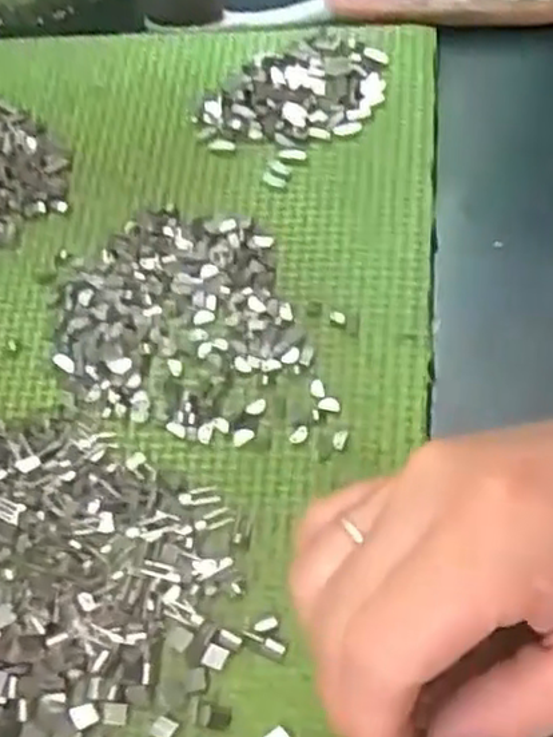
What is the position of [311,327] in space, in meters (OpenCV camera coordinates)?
(0.012, -0.012, 0.298)

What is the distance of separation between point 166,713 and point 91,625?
3.5 cm

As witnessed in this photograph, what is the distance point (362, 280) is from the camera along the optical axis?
12.00 inches

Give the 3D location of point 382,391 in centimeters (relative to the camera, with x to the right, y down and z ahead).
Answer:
(3.4, 0.8, 28.1)

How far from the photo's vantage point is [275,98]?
0.35 metres

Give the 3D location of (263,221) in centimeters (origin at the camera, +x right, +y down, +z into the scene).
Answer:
(-0.3, -4.8, 32.6)

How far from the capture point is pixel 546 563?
0.527 feet

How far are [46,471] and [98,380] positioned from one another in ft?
0.12

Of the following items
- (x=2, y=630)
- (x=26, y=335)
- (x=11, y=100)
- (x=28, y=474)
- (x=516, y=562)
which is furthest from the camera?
(x=11, y=100)

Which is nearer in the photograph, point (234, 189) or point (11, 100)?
point (234, 189)

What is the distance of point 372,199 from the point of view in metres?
0.32

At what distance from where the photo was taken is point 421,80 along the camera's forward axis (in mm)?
350

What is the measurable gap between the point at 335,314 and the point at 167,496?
0.08 m

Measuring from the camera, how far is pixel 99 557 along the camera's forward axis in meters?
0.27

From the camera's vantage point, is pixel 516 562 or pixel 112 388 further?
pixel 112 388

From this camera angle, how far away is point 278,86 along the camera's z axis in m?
0.35

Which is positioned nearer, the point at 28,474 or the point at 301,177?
the point at 28,474

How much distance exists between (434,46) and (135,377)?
0.18 m

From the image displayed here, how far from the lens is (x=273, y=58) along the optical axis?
0.36 metres

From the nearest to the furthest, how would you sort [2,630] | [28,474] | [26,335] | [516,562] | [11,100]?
[516,562] → [2,630] → [28,474] → [26,335] → [11,100]

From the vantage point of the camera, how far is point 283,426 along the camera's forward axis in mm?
279

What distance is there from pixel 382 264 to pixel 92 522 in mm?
127

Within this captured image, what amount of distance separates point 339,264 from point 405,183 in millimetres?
40
